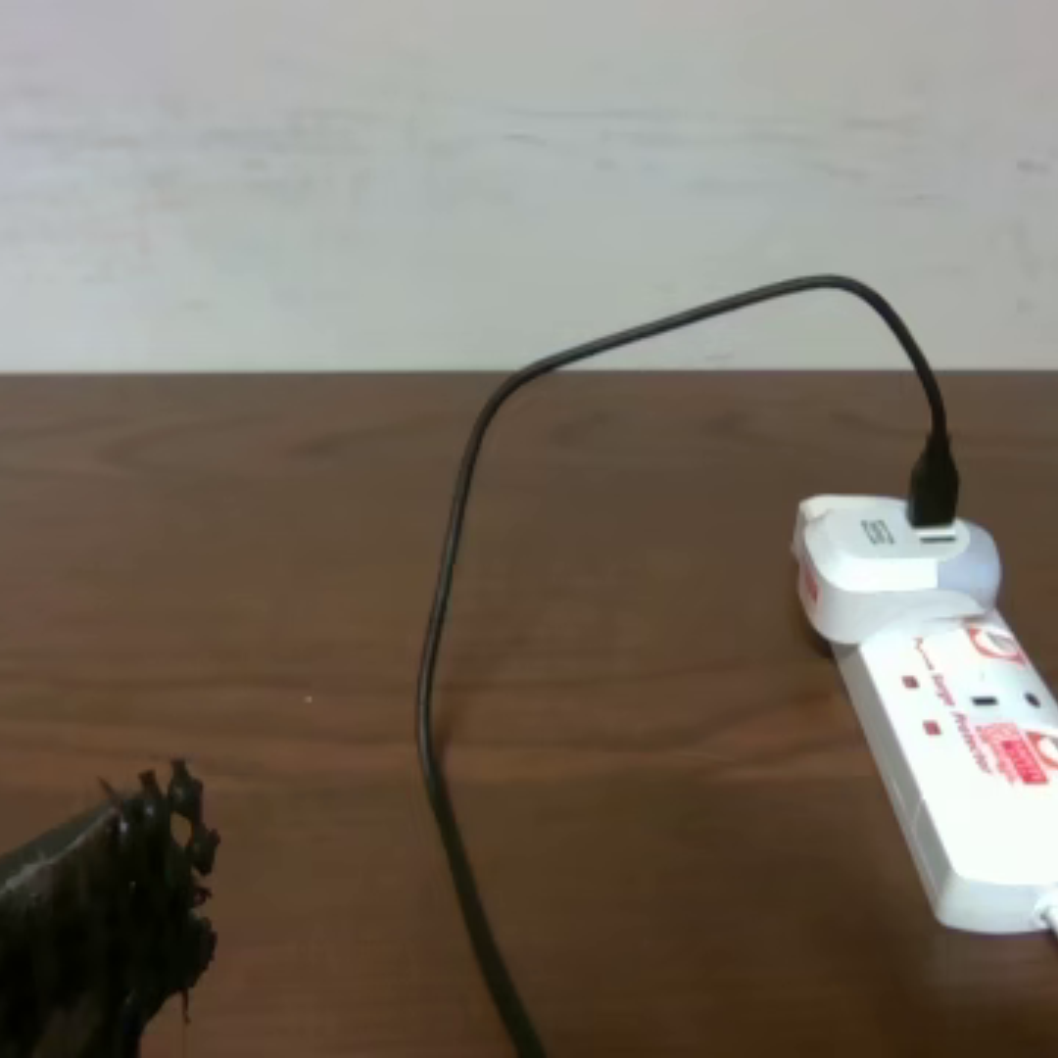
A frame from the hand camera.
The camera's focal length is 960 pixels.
Q: Before I go further, how long is the white adapter located at (1003, 797)? Reply in plain English.
A: Roughly 15.2 cm at its longest.
Q: Camera-to-white adapter located at (1003, 797) range? Reply in plain English.
A: Looks like 28.3 cm.
Q: width check, the white adapter located at (1003, 797) vs 10 cm: is it wider
Yes or no?
A: No
